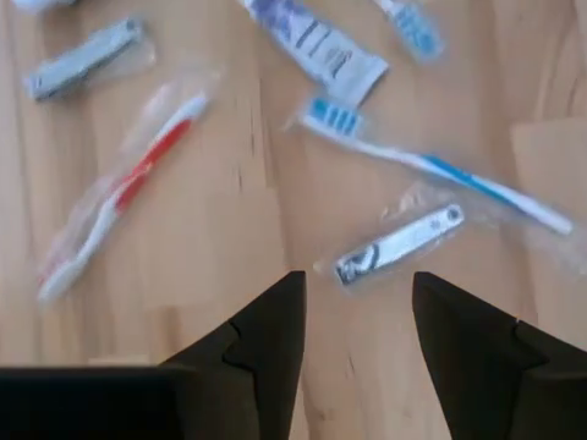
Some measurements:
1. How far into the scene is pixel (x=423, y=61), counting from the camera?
225 millimeters
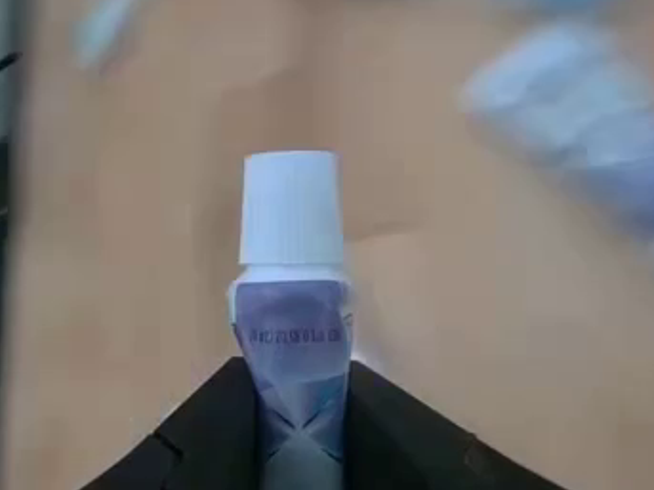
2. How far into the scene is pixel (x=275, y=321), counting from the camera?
86 millimeters
